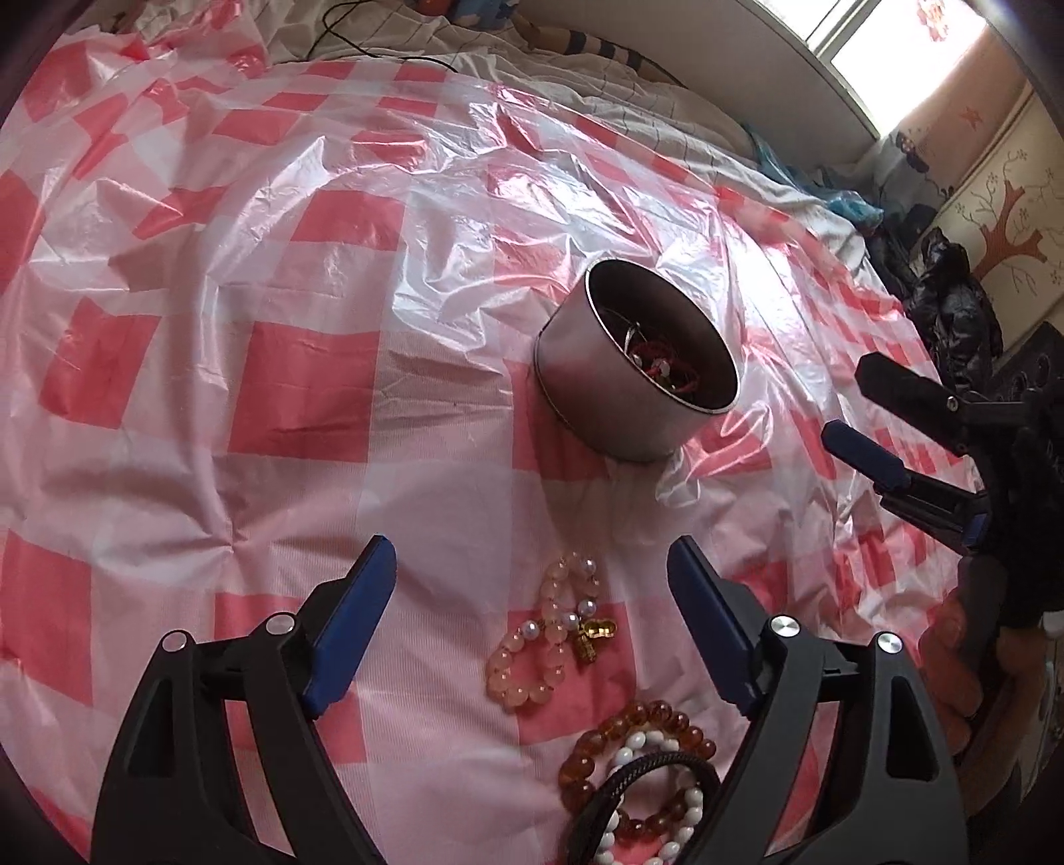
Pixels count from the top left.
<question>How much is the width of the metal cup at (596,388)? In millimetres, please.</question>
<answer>84 mm</answer>
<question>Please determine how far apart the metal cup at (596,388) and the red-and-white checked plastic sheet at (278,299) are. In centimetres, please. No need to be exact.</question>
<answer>14 cm</answer>
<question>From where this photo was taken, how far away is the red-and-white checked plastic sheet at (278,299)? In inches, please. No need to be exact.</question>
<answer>6 in</answer>
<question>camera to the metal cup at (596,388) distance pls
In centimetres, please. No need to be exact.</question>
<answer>17 cm</answer>
